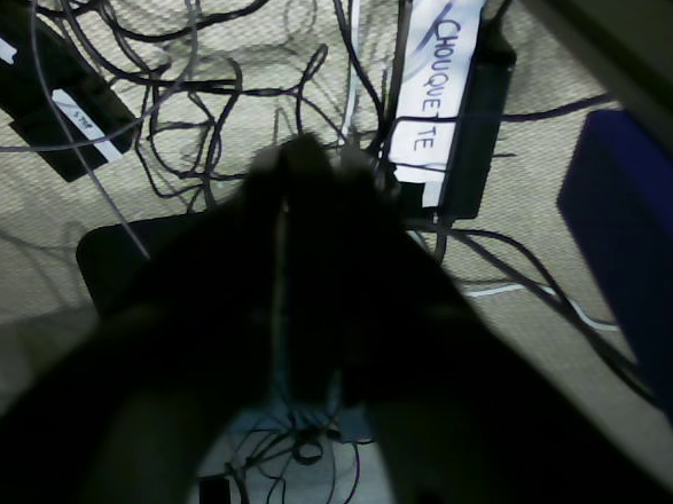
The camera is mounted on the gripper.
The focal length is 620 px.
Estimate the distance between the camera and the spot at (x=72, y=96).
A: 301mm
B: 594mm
B
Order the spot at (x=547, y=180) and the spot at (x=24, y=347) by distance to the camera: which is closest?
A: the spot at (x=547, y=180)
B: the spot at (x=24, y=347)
A
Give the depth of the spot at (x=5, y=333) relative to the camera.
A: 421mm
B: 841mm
B
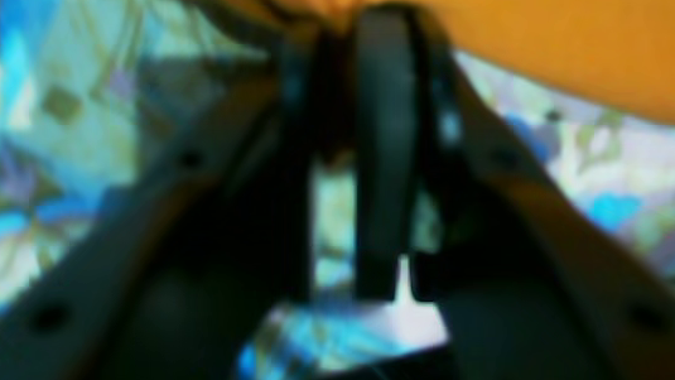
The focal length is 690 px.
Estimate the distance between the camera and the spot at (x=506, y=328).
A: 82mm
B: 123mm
A
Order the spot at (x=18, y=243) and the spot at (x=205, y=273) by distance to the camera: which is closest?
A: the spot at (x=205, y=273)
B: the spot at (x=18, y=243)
A
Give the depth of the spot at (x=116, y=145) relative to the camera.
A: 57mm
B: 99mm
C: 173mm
C
